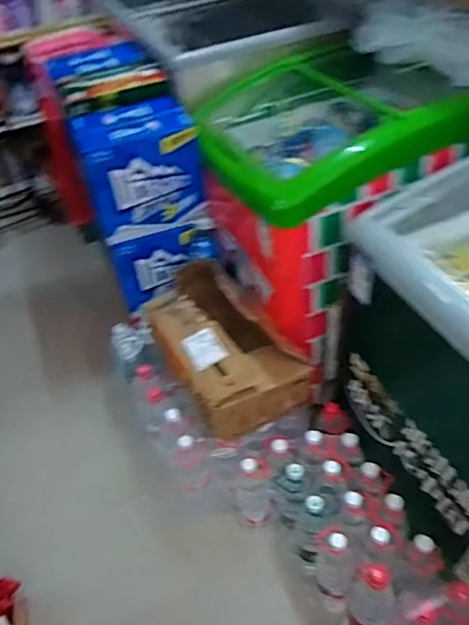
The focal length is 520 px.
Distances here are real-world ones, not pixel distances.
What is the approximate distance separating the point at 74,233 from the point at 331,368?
173.0 centimetres

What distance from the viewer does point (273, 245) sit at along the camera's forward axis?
1.19 meters

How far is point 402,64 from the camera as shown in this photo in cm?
137.6

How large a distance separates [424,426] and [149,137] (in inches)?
38.99

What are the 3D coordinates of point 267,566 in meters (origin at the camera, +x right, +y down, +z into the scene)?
(0.094, 0.727, 1.438)

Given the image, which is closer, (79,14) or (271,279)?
(271,279)

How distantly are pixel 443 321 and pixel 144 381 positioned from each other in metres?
0.89

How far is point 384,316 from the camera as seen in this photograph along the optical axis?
1.25 metres

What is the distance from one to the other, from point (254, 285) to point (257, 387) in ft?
1.03

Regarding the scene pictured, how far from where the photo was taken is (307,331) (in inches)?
54.19

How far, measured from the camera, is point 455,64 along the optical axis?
1253mm

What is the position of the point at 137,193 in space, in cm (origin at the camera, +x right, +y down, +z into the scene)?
(-27.1, -32.5, 147.5)

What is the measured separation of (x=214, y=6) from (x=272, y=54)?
2.604ft

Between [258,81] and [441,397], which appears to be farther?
[258,81]

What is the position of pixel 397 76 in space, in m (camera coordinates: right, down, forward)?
(0.432, -0.621, 1.444)

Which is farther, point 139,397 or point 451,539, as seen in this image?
point 139,397

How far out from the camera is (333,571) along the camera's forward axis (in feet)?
3.81

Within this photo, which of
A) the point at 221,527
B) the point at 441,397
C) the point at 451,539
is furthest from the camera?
the point at 221,527

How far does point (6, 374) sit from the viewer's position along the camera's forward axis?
2.01m

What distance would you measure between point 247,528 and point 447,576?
55.8cm

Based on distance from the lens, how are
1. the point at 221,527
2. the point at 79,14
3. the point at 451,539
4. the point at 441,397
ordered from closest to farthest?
the point at 451,539, the point at 441,397, the point at 221,527, the point at 79,14

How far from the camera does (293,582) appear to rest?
1372 mm

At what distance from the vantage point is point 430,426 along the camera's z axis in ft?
3.87
